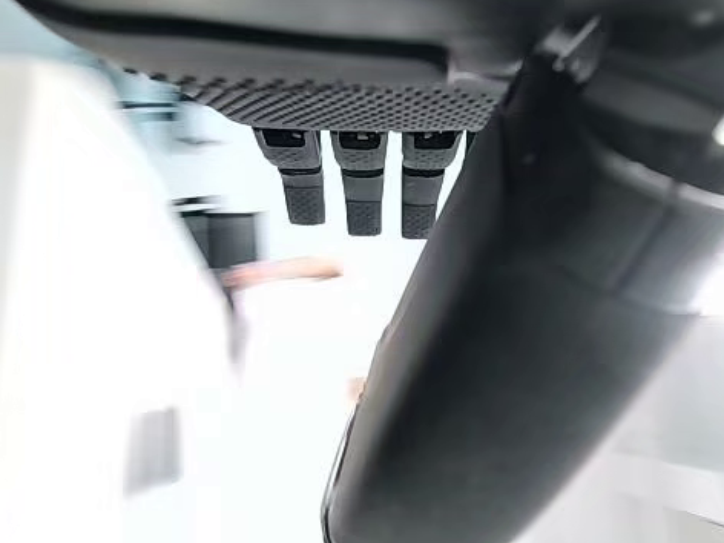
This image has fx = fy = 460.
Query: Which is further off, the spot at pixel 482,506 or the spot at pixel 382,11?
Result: The spot at pixel 482,506
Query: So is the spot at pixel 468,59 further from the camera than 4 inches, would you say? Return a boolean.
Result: False
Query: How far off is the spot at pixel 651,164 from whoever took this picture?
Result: 1.6 inches
